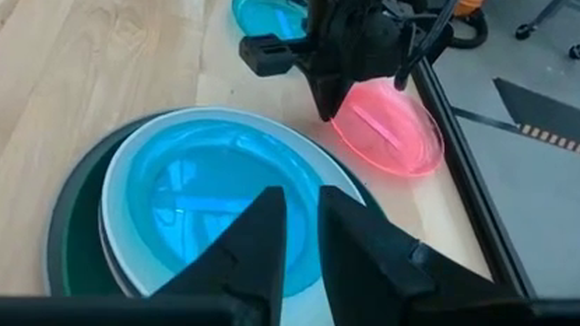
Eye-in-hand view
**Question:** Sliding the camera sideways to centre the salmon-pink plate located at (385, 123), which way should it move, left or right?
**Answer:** Right

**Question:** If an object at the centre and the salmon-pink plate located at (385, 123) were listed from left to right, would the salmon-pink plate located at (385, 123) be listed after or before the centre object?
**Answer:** After

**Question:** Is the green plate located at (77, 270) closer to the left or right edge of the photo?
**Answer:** Left

